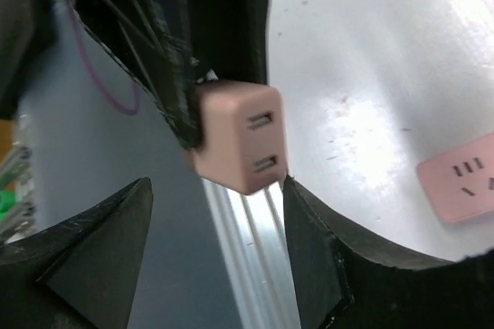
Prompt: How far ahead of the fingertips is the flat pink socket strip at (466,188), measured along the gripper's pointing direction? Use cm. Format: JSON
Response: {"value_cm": 4.1}

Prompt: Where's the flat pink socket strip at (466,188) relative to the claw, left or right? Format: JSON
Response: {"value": "right"}

